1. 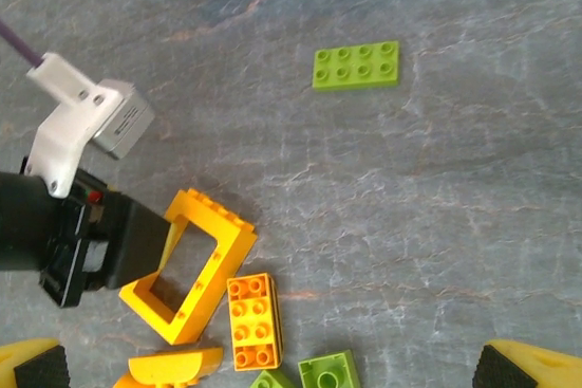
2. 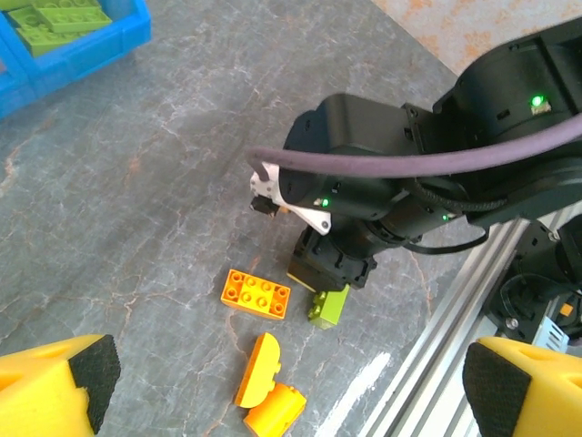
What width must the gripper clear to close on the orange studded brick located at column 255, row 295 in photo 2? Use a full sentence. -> The physical width of the orange studded brick located at column 255, row 295 in photo 2 comes out to 34 millimetres.
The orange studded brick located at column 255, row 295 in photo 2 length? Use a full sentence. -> At its longest, the orange studded brick located at column 255, row 295 in photo 2 measures roughly 64 millimetres.
